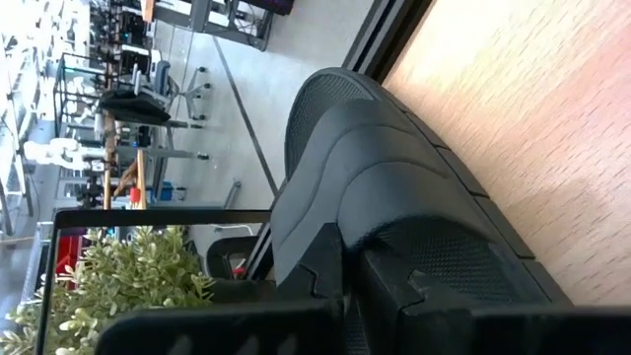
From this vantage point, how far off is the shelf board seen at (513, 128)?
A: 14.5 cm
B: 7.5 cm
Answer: A
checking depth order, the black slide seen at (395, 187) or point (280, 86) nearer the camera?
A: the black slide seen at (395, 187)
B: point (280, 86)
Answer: A
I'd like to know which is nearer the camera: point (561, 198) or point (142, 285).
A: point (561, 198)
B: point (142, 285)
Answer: A
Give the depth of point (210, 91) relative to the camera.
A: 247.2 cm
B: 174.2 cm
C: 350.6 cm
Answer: C
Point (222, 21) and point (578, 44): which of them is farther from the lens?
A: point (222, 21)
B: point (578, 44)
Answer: A
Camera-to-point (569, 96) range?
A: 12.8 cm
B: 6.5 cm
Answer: A
